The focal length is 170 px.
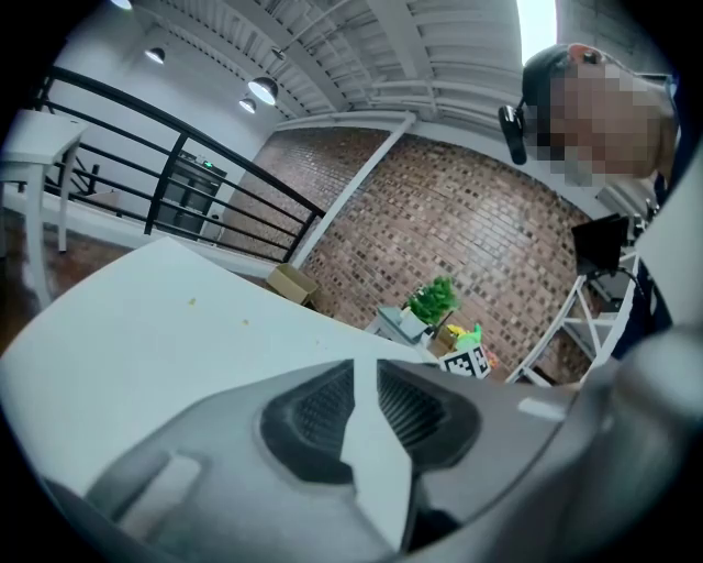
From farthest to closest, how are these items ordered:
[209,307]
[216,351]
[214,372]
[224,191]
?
1. [224,191]
2. [209,307]
3. [216,351]
4. [214,372]

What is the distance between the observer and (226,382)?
134 millimetres

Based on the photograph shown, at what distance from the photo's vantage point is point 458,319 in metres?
1.045

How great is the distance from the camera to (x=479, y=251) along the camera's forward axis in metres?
1.050

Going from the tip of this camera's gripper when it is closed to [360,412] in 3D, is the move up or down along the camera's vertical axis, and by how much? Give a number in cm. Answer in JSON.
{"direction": "down", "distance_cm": 15.4}

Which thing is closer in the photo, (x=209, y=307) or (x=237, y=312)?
(x=209, y=307)

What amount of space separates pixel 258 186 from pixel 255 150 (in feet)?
7.010

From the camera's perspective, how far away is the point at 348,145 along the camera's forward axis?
6.390ft

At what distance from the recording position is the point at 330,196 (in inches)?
75.05

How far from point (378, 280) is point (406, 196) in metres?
0.826

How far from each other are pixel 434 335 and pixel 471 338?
0.173m

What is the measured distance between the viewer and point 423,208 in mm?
1317

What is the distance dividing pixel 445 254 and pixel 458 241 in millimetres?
146

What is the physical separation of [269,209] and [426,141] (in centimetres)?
259.1

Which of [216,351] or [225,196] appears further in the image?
[225,196]

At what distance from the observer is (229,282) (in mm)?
268

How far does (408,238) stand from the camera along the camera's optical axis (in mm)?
1344

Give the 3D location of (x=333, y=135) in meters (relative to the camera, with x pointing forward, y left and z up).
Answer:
(2.189, 0.398, 2.274)

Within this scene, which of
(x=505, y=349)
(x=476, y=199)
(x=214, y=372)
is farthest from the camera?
(x=476, y=199)

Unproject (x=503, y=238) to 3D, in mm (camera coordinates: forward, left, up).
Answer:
(968, -1068, 281)

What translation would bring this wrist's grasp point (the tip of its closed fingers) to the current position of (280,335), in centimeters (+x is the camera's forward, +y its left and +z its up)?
(14.5, 13.8, -4.7)

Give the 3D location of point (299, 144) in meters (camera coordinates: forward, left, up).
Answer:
(2.683, 1.167, 2.625)

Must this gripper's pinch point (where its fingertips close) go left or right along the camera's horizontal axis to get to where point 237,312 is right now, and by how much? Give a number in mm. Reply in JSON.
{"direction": "left", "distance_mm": 200}

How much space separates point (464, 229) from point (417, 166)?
799 mm

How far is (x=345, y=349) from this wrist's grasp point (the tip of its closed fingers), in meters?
0.259

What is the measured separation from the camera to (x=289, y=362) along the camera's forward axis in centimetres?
22.1

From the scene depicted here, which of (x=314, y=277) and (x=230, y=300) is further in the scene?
(x=314, y=277)
